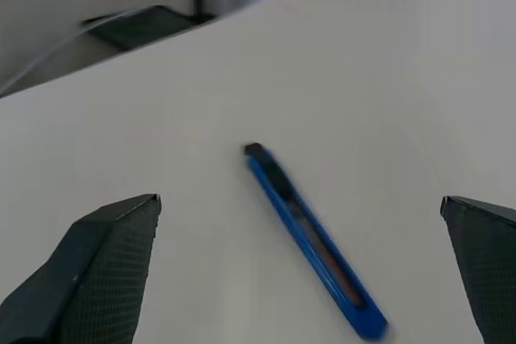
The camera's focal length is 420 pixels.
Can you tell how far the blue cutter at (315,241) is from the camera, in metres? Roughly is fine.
0.20 metres
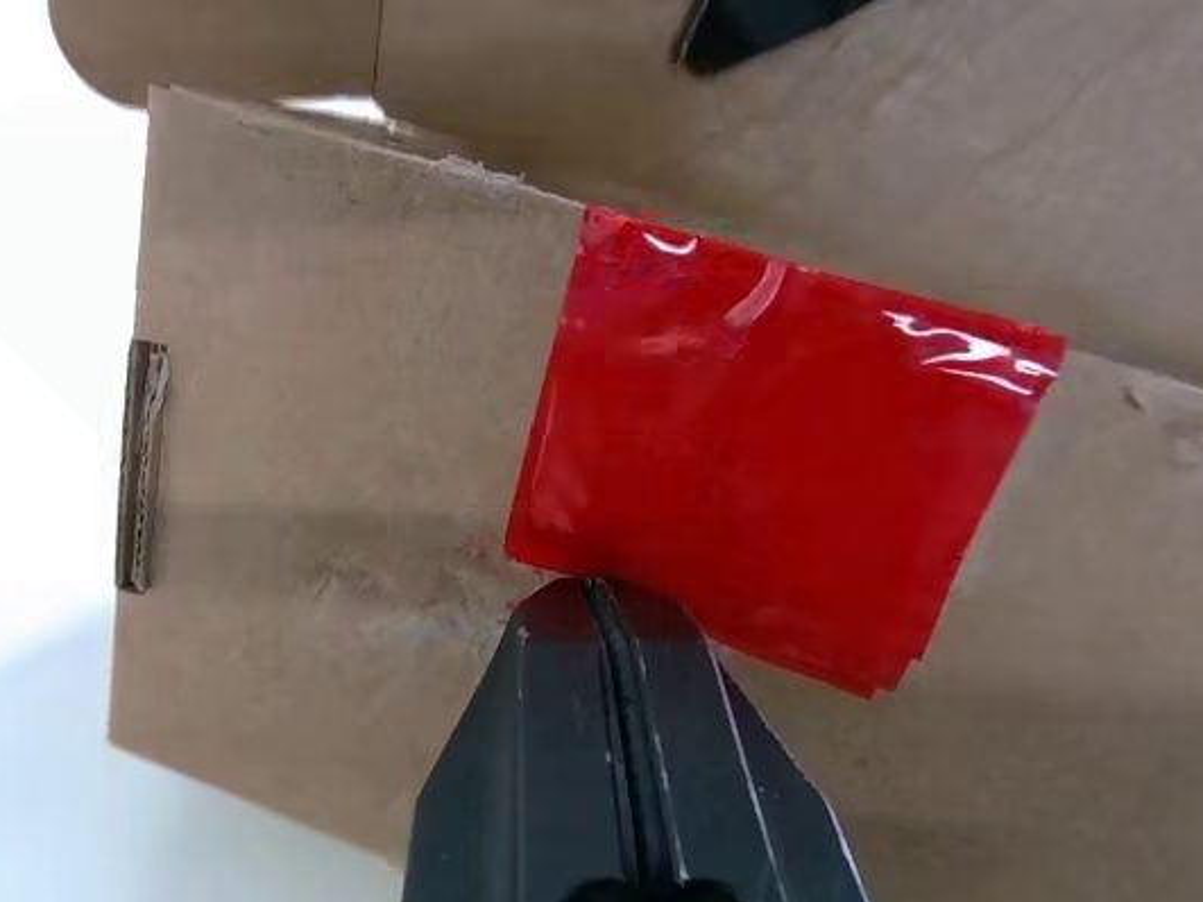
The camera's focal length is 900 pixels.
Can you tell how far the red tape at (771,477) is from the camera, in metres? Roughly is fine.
0.09 metres
